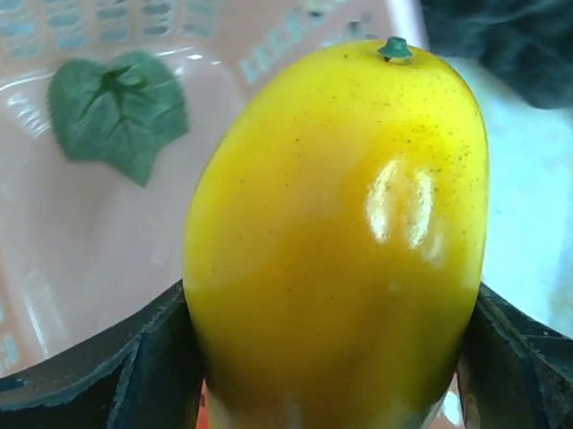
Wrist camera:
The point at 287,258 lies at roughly 94 mm from the camera.
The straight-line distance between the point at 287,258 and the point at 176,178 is 237 mm.
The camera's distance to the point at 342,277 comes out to 92 mm.
